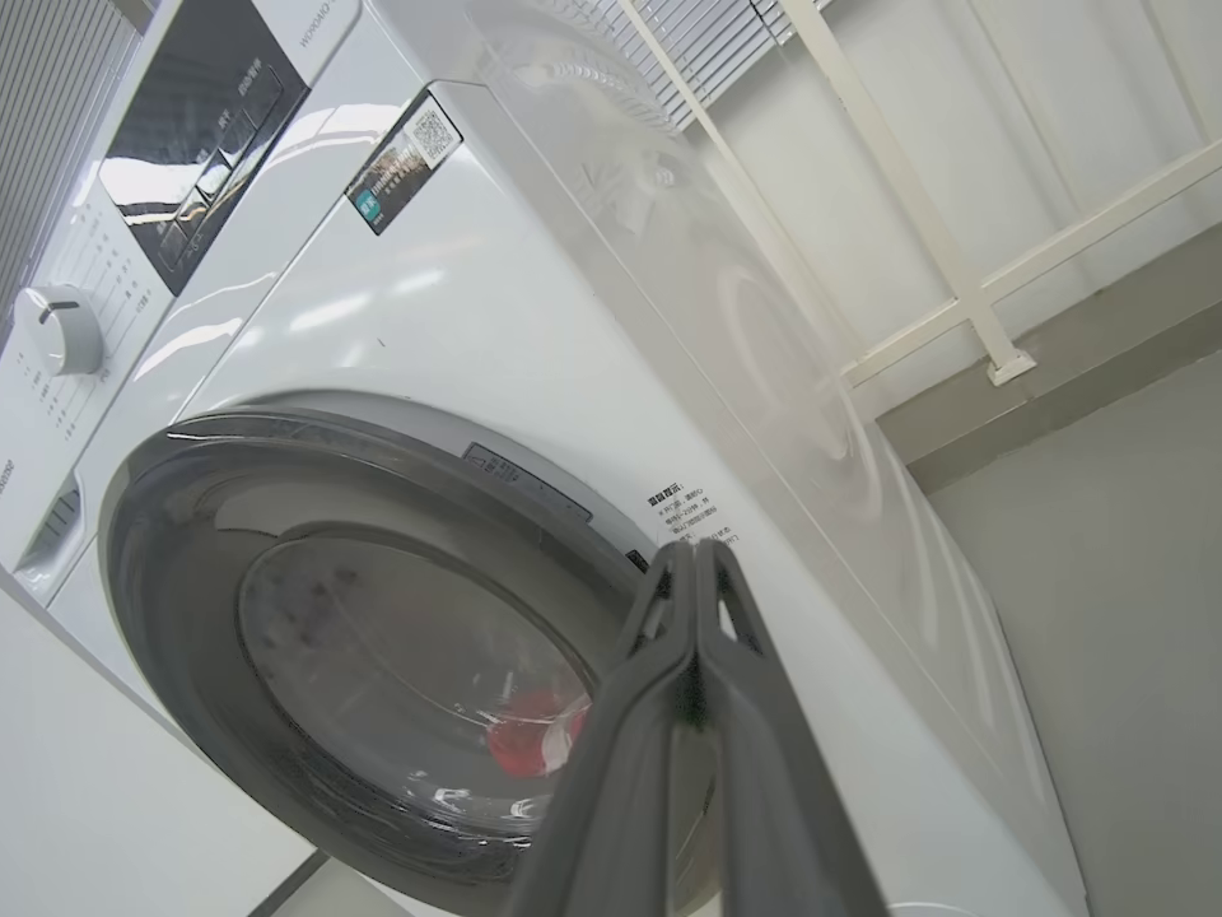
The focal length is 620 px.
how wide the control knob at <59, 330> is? 4.3 centimetres
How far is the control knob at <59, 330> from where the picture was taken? 36.0 centimetres
